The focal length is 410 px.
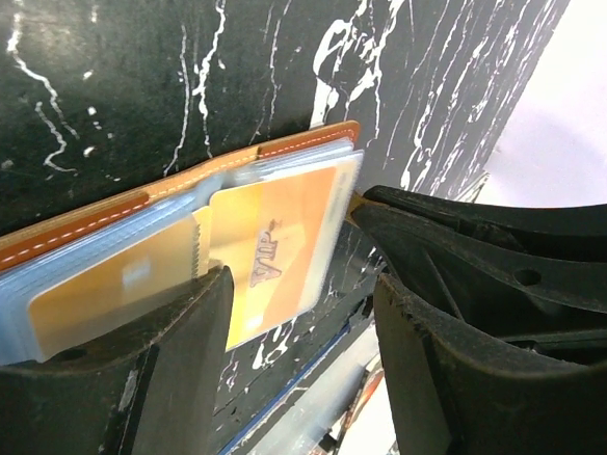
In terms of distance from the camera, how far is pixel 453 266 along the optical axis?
0.18m

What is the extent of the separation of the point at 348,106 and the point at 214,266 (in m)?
0.09

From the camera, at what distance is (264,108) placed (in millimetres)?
132

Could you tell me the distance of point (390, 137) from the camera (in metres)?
0.24

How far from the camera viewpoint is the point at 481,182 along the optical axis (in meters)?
0.69

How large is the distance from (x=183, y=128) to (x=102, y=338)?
56mm

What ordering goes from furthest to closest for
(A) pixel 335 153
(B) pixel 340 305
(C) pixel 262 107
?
(B) pixel 340 305
(A) pixel 335 153
(C) pixel 262 107

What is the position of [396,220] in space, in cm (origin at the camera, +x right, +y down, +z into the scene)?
(4.2, -0.3, 18.5)

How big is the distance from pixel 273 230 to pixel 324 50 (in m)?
0.07

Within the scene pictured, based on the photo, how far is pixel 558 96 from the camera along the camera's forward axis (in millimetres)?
584

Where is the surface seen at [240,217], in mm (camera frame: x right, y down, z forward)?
(-21, -3, 135)

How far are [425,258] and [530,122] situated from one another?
0.55 metres

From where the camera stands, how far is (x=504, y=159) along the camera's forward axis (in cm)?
66.5

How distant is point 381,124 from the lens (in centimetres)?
21.8

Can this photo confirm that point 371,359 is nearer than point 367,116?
No

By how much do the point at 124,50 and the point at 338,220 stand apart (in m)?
0.12

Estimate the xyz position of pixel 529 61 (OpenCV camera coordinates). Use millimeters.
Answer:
(276, -202, 491)

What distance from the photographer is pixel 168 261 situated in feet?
0.38

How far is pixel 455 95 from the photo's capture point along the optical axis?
0.30 metres

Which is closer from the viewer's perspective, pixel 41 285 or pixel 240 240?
pixel 41 285

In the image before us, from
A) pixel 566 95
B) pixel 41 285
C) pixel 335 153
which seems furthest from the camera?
pixel 566 95

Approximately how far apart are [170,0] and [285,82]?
2.03 inches

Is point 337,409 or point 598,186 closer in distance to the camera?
point 598,186
